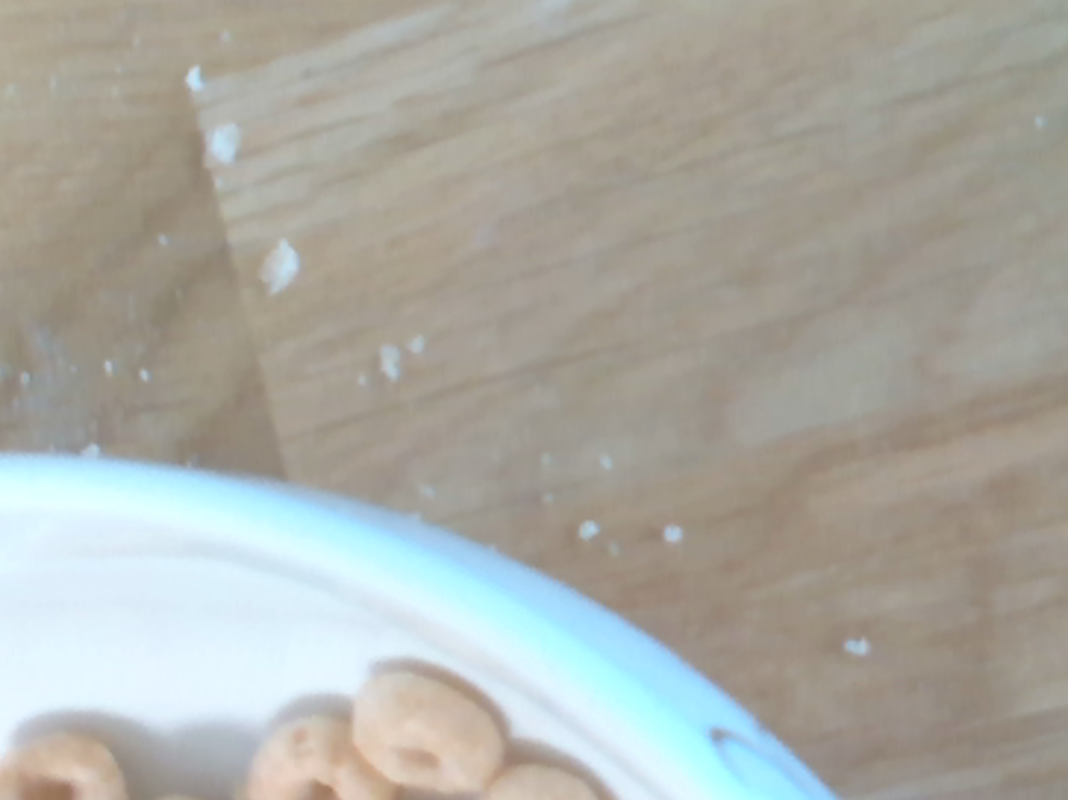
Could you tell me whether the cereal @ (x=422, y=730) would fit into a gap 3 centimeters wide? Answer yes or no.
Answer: Yes.
